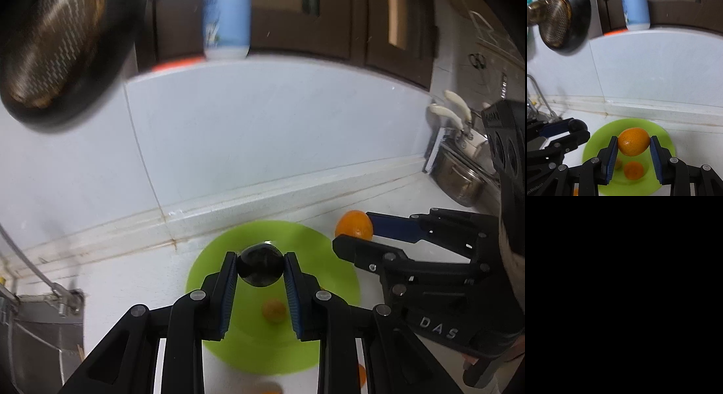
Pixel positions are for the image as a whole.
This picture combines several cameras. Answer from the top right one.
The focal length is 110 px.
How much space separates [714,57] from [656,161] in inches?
9.69

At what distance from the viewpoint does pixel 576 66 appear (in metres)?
0.328

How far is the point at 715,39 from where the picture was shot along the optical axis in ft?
0.511

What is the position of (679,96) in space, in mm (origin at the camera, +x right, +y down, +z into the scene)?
(143, -6, 269)

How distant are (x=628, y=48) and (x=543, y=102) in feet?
1.938

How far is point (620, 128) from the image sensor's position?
30.3cm

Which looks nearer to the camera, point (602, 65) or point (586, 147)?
point (586, 147)

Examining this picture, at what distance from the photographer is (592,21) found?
0.250 meters

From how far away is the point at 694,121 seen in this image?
27.5 centimetres

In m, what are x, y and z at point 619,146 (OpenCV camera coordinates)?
(-0.006, 0.050, 0.110)

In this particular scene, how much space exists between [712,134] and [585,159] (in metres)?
0.346

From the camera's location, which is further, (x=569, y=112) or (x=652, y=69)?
(x=569, y=112)

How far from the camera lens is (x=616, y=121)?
0.319 meters

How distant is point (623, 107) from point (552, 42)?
0.298m

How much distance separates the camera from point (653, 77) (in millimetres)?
268

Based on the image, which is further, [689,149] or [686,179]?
[689,149]

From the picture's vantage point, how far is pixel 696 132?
256 mm
